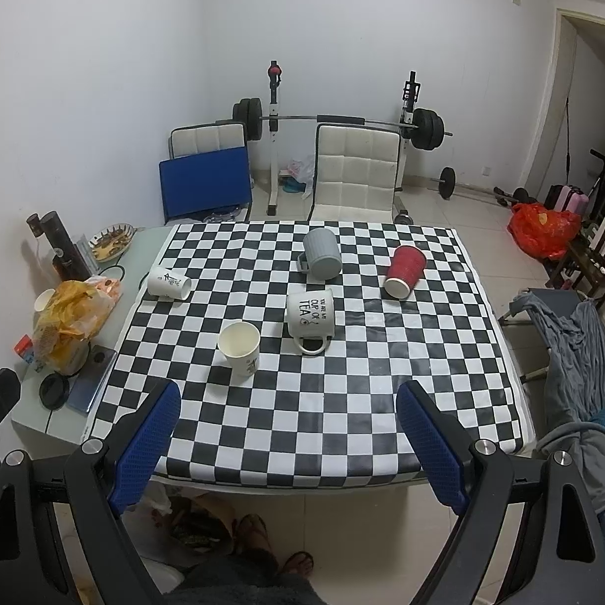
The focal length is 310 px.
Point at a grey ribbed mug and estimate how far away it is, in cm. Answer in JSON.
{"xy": [321, 253], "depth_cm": 70.0}
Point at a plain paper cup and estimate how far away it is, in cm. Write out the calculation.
Pixel: (241, 348)
Edge pixels: (229, 323), (255, 371)
Apparent size = √((255 − 229)² + (371 − 323)²) = 55 px
Actual size ≈ 10.1 cm
Distance = focal length × actual size ÷ apparent size = 310 × 10.1 ÷ 55 = 56.9 cm
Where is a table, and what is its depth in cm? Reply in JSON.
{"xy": [132, 261], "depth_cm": 82.1}
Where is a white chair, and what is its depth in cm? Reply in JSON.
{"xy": [356, 177], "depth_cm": 141.2}
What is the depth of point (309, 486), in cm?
46.6
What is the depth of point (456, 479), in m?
0.07
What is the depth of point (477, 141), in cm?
216.9
